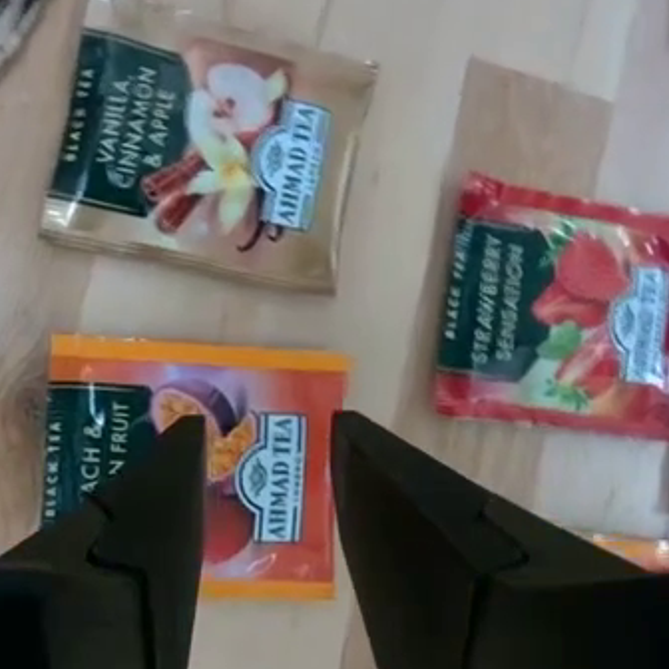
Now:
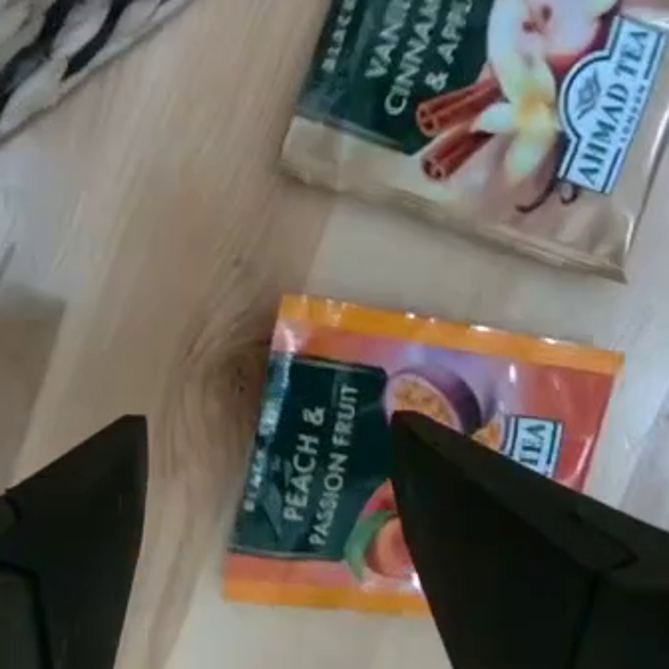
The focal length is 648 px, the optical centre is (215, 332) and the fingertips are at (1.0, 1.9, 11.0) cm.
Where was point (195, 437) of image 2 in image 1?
[2, 460]
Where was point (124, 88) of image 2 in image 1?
out of view
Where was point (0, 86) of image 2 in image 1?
out of view
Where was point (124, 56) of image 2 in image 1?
out of view
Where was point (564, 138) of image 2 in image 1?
[261, 191]
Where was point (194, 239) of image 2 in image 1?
out of view
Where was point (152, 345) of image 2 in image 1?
out of view
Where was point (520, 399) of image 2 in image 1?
[267, 399]
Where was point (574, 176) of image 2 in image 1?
[276, 219]
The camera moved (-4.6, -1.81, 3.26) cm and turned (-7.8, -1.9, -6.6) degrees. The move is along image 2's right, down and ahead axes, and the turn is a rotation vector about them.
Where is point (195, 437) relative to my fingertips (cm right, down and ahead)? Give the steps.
In image 1: (2, 460)
Lens distortion: small
Corrected for the turn = (2, 460) rotated by (7.8, 1.9, 6.6) degrees = (21, 346)
Parallax in x = 21 - 195 = -174 px
Pixels from centre = 21 - 215 = -194 px
Depth = (focal length * move right - pixels from centre * move ahead) / parallax = (648 * (-4.6) - (-194) * 3.26) / (-174) = (-2980.8 - (-632.44)) / (-174) = -2348.36 / (-174) = 13.5 cm
Right of the camera = (x - centre x) * depth / focal length = (195 - 215) * 13.5 / 648 = -0.4 cm
Down from the camera = (y - centre y) * depth / focal length = (437 - 332) * 13.5 / 648 = 2.2 cm
From the fingertips = (right, down, depth) - fingertips = (-0.4, 2.2, 13.5) - (1.0, 1.9, 11.0) = (-1.4, 0.3, 2.5) cm
Would closing now pinch that exact spot? no
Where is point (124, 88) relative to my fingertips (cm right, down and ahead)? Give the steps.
In image 1: out of view, so can't triangulate
Depth by eye: about 11.9 cm
Right of the camera = (x - centre x) * depth / focal length = (124 - 215) * 11.9 / 648 = -1.7 cm
Down from the camera = (y - centre y) * depth / focal length = (88 - 332) * 11.9 / 648 = -4.5 cm
From the fingertips = (right, down, depth) - fingertips = (-1.7, -4.5, 11.9) - (1.0, 1.9, 11.0) = (-2.7, -6.4, 0.9) cm
Would closing now pinch that exact spot? no
